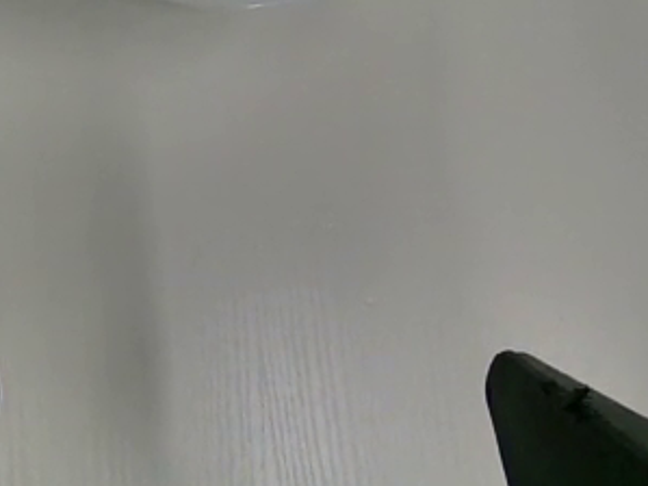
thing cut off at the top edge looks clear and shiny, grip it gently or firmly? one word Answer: Gently
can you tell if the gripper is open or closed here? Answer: Can't tell for sure, since only one dark fingertip is in view at the lower right.
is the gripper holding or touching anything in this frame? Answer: No object can be seen held by or touching the dark finger in view.
In this image, is point (196, 131) over 20 centimeters away from the camera? Return a boolean. Answer: True
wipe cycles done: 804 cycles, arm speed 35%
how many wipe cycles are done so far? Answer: 804 cycles
